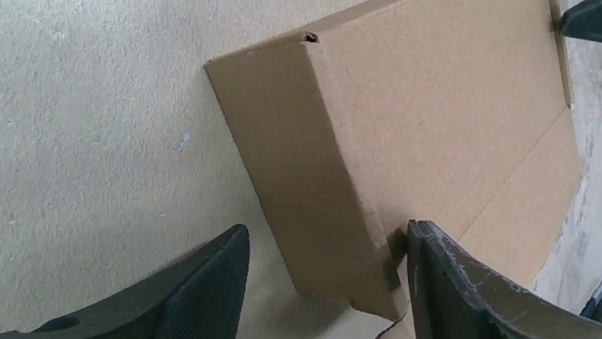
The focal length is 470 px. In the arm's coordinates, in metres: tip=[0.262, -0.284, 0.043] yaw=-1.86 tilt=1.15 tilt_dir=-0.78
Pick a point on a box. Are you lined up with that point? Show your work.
Box: at (397, 114)
Where the gripper would land if it went straight down: (333, 228)
Offset right in the image ≈ 0.008 m
Offset up in the image ≈ 0.035 m
Image right, in the arm's axes = (cos(yaw), sin(yaw)) = (cos(-1.86), sin(-1.86)) = (-0.285, -0.958)
Image up, in the arm's axes = (-sin(yaw), cos(yaw)) = (0.958, -0.285)
Move = offset right × image right + offset up × image up = 0.008 × (-0.285, -0.958) + 0.035 × (0.958, -0.285) = (0.031, -0.018) m
Goal = tip + move = (0.262, -0.284) + (0.031, -0.018) = (0.293, -0.302) m
Distance to move = √(0.031² + (-0.018)²) = 0.036 m
Lined up (within 0.02 m)? 0.036 ≥ 0.02, so no
